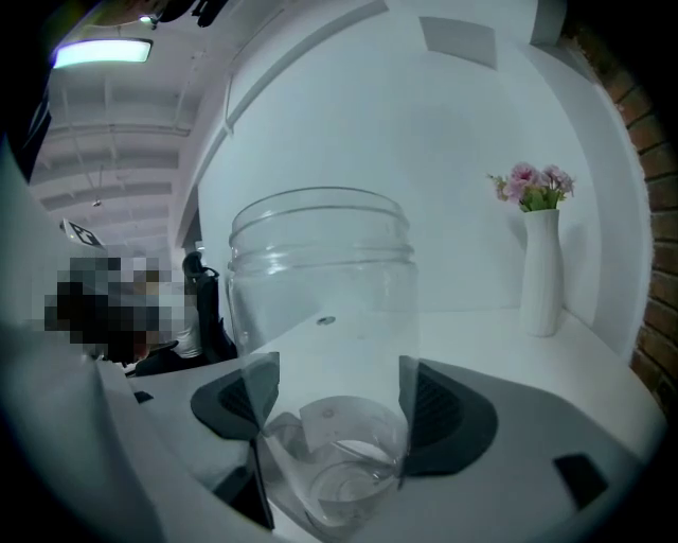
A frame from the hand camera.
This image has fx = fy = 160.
The camera sees the spot at pixel (370,189) at a depth of 45.0 centimeters.
Looking through the camera, the spot at pixel (211,172) is about 109.7 centimeters away.
The spot at pixel (424,326) has a depth from the camera of 38.5 centimeters.
The image puts the spot at pixel (415,248) at a depth of 42.2 centimeters.
